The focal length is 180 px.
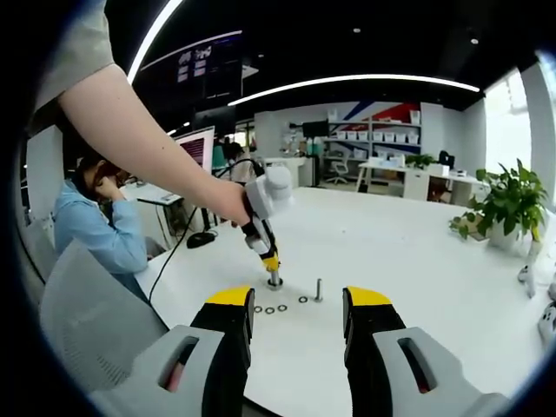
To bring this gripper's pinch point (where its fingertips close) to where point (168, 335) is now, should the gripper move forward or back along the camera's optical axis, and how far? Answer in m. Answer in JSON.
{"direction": "back", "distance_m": 0.080}

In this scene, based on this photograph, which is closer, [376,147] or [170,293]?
[170,293]

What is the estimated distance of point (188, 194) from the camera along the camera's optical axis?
0.229m

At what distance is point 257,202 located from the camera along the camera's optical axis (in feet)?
0.919

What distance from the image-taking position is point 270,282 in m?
0.394

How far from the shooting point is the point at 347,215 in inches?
31.98

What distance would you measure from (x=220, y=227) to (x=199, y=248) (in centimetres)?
18.1

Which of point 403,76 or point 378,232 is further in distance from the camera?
point 403,76

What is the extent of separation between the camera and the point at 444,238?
0.523 metres

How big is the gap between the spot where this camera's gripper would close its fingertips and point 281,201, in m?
0.174

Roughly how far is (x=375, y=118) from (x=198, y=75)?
18.225ft

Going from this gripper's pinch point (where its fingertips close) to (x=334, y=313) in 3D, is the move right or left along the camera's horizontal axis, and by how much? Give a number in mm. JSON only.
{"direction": "right", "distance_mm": 70}

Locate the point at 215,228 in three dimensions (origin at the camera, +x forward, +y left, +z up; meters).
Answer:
(0.720, 0.329, -0.086)

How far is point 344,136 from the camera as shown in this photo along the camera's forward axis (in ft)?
17.516

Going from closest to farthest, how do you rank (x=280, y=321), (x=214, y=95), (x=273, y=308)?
(x=280, y=321) < (x=273, y=308) < (x=214, y=95)

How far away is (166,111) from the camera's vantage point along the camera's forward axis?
0.623 meters

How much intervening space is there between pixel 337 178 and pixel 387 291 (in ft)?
16.014

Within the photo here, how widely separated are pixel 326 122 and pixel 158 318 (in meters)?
4.340

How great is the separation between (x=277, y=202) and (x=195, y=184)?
0.128m

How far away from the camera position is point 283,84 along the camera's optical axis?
165.49 inches

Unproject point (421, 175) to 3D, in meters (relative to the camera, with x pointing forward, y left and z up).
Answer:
(2.389, -2.066, 0.510)

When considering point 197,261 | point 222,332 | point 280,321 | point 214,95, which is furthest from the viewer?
point 214,95

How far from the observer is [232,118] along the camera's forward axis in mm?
1856

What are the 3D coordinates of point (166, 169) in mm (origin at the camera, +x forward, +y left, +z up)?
(191, 164, 49)

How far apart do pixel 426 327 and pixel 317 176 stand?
431.1 centimetres

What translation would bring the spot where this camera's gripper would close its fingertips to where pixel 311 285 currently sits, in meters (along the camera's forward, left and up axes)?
(0.273, -0.031, -0.127)

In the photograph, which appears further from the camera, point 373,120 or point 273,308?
point 373,120
